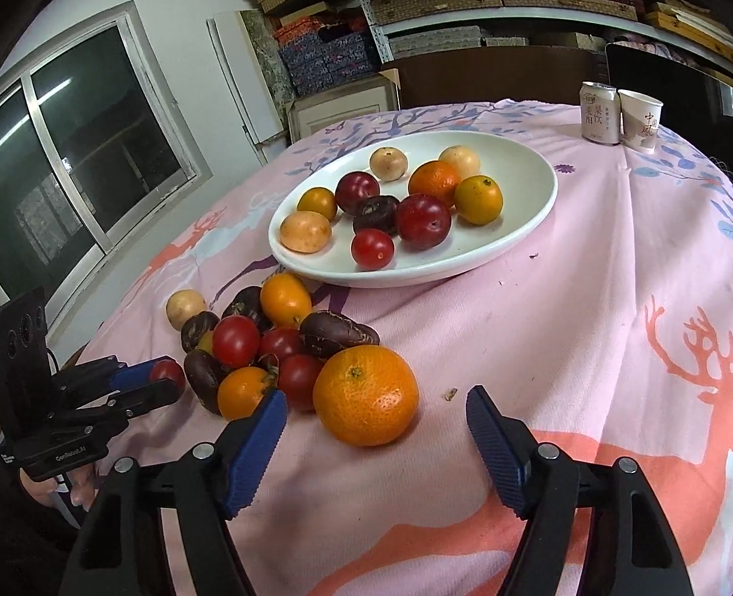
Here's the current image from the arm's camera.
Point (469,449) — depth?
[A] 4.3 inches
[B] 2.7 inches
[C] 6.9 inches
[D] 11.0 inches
A

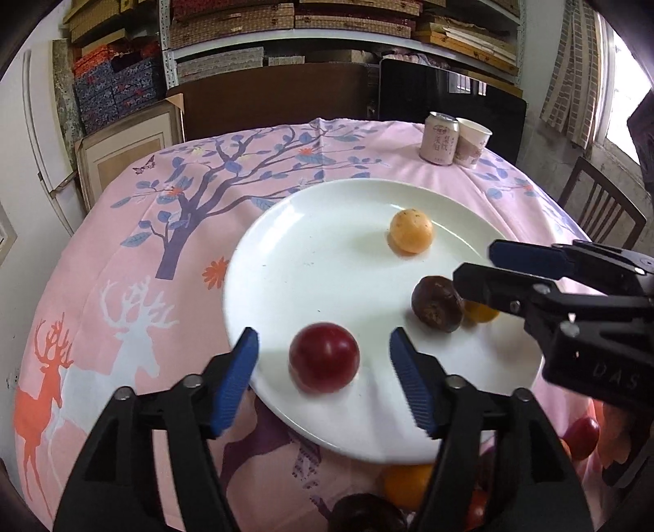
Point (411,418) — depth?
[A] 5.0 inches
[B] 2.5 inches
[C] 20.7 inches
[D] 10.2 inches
A

